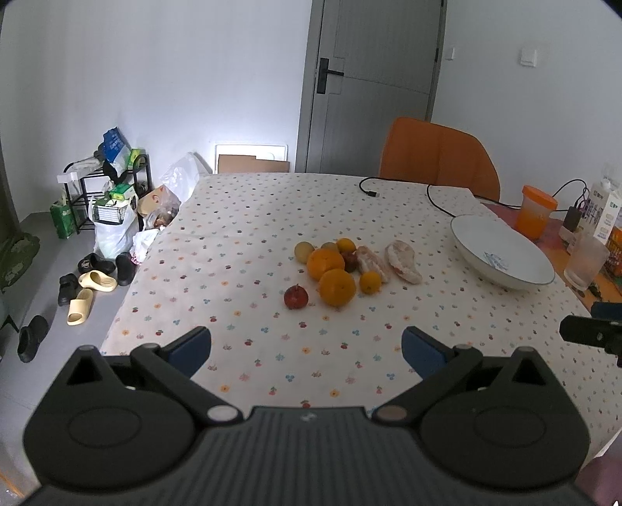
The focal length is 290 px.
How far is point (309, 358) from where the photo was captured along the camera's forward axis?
0.25 m

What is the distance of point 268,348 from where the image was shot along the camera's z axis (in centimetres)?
25.2

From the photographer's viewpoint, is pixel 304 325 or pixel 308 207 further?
pixel 308 207

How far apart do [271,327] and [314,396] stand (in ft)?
0.27

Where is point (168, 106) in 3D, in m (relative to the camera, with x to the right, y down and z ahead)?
(-0.877, -0.961, 1.458)

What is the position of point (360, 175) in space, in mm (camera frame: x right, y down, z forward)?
(341, -572, 1863)

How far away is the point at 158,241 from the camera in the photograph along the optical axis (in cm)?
37.4

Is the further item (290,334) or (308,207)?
(308,207)

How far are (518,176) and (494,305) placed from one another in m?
1.06

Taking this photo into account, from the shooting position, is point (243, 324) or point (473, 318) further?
point (473, 318)

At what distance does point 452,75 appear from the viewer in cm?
135.4

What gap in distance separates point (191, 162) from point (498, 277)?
1.62 m

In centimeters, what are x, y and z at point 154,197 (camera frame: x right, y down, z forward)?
(-95.0, -38.6, 157.0)

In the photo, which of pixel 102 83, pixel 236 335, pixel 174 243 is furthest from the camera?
pixel 102 83

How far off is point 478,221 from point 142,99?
6.227ft

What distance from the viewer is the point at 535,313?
1.045ft

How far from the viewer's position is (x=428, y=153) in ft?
2.79

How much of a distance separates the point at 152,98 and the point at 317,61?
3.411 feet

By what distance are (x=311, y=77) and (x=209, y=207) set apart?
1428 millimetres

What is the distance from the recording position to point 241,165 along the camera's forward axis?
169.6 cm

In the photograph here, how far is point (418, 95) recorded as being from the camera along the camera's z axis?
1.58 metres

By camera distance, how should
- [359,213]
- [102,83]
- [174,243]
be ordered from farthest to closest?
[102,83] → [359,213] → [174,243]

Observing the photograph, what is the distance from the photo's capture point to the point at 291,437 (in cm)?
5.1
